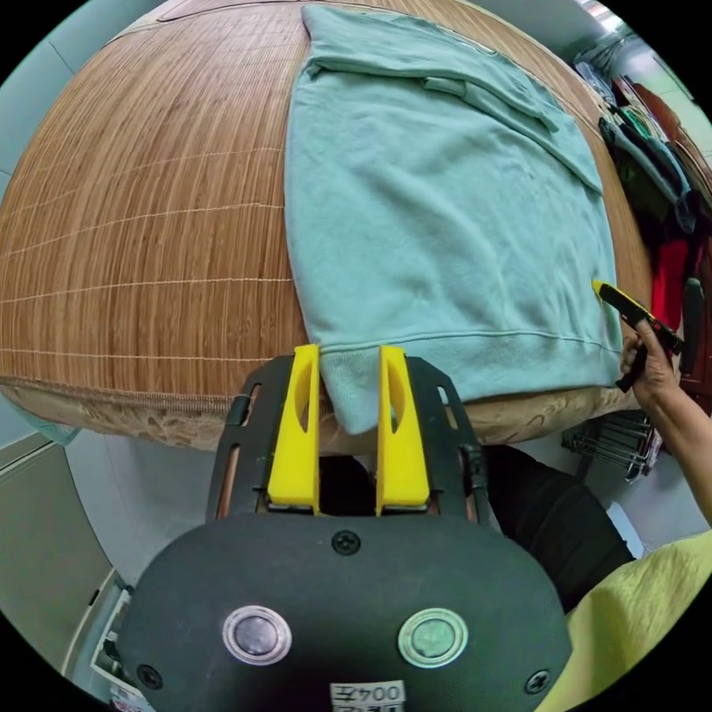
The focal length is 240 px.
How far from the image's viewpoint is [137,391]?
0.523 feet

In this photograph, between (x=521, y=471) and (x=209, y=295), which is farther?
(x=521, y=471)

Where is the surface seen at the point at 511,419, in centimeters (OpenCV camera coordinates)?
(18.6, 7.6, 25.1)

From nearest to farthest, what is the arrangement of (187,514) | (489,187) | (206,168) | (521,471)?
(206,168), (489,187), (521,471), (187,514)

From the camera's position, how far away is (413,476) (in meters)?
0.07

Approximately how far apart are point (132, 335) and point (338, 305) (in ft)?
0.60

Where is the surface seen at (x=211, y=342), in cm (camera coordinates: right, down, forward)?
(-11.5, -1.1, 17.4)

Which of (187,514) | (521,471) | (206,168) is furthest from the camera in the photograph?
(187,514)

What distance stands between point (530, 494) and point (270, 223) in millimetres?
568

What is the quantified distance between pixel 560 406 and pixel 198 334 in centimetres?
44.1

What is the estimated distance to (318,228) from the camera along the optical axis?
0.17 metres

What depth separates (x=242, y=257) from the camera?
0.17 metres

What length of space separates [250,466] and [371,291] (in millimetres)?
151

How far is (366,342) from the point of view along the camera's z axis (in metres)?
0.17

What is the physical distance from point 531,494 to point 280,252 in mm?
545

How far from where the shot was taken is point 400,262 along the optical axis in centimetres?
19.1

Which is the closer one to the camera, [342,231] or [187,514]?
[342,231]

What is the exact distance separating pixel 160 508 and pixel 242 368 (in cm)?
135.5

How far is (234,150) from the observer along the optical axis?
0.16 meters

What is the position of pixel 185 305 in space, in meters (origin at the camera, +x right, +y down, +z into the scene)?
(-0.140, -0.042, 0.167)

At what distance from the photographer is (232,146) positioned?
0.16m

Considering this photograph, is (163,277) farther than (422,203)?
No

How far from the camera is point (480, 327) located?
0.21 meters
